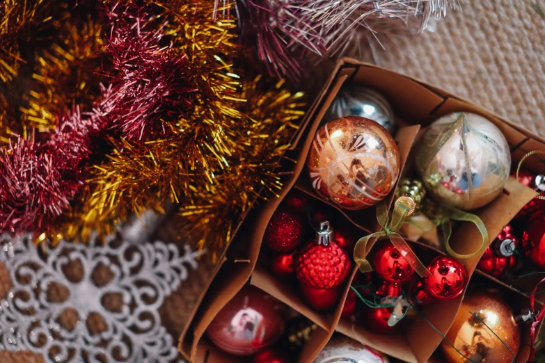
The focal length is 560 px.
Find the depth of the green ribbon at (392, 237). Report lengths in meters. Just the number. 0.404
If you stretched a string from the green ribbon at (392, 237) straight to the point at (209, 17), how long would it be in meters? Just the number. 0.207
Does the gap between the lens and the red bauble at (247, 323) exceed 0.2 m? Yes.
